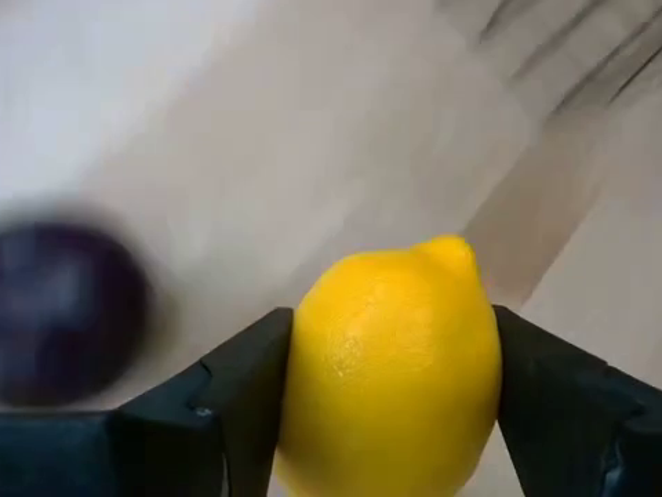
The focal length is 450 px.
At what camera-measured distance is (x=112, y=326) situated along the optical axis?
0.448 feet

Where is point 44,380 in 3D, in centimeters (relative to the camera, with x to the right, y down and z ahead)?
(-8.1, 3.8, 12.9)

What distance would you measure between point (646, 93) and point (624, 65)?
20mm

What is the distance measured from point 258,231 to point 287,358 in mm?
103

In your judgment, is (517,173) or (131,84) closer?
(131,84)

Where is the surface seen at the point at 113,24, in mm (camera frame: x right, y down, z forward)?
(-93, -96, 194)

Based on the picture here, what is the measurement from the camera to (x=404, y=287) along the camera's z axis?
8.6 cm

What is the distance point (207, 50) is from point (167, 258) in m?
0.10

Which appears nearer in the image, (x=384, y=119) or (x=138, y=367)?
(x=138, y=367)

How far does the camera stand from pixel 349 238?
0.657ft

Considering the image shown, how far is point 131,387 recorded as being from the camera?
17.4 centimetres

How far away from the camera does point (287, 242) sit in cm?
19.4

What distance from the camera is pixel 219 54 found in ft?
0.66

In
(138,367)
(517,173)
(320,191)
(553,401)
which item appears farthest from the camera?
(517,173)

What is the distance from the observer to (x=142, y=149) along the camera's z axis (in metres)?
0.19

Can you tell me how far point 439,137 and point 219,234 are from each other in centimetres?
11.4

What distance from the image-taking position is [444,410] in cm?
7.9

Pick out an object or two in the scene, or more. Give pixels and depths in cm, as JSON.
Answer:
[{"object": "yellow lemon", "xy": [392, 359], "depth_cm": 8.0}]
